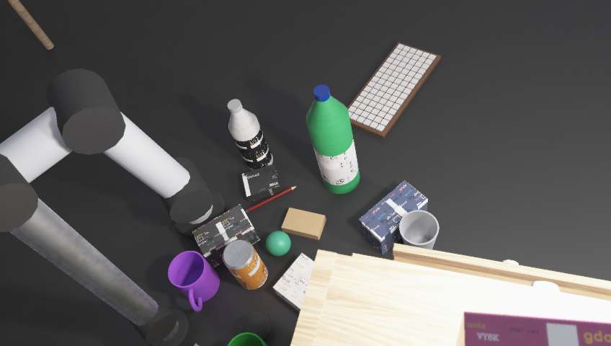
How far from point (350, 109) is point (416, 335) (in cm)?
94.3

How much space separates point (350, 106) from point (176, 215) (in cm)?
52.4

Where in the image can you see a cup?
(418, 229)

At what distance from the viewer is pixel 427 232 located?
106.0 centimetres

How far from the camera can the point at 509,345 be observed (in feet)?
0.743

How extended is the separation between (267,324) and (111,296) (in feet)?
1.044

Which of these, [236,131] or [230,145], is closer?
[236,131]

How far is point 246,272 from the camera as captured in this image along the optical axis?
101.6 centimetres

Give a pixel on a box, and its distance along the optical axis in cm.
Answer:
(261, 183), 120.7 cm

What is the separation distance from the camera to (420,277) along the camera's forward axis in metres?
0.424

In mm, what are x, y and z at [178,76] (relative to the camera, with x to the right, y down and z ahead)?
(-380, -288, 1509)

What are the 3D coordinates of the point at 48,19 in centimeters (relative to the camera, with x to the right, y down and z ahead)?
(-91.5, -54.5, 179.7)

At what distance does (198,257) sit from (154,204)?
25.4 centimetres

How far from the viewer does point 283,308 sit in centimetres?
105.8

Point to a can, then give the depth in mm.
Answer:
(245,264), 996 mm

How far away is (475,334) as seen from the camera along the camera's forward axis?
0.760ft

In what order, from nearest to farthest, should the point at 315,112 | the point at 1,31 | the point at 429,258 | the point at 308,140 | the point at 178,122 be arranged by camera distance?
the point at 429,258 → the point at 315,112 → the point at 308,140 → the point at 178,122 → the point at 1,31

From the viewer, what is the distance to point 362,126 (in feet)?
4.145

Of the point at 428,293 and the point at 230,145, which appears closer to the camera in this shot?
the point at 428,293

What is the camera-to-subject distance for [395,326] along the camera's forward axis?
40.5 centimetres
